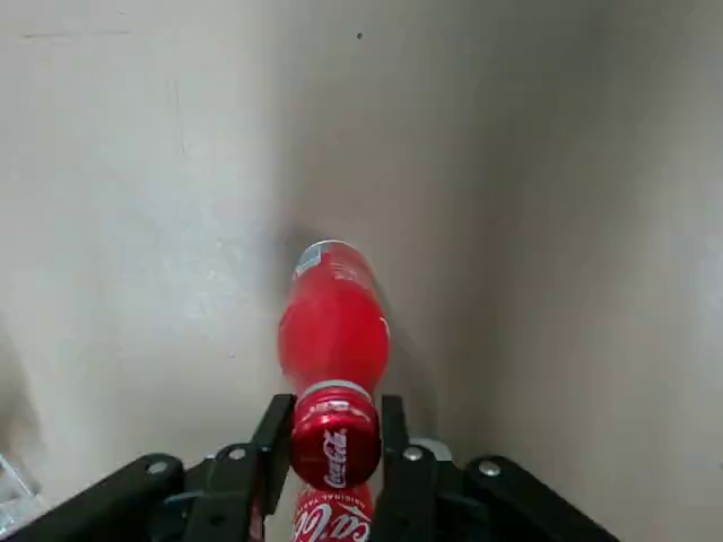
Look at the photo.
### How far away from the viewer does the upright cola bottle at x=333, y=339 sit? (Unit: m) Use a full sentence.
The camera sees the upright cola bottle at x=333, y=339 at a depth of 0.177 m.

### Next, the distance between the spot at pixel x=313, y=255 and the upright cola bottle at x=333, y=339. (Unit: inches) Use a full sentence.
As the crow flies, the spot at pixel x=313, y=255 to the upright cola bottle at x=333, y=339 is 4.3 in.

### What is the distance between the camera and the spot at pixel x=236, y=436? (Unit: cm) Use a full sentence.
Looking through the camera, the spot at pixel x=236, y=436 is about 33.9 cm away.

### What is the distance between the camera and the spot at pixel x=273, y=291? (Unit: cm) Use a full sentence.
Seen from the camera, the spot at pixel x=273, y=291 lies at a depth of 30.6 cm.

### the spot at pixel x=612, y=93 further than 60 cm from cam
No

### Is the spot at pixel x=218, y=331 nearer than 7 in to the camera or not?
No

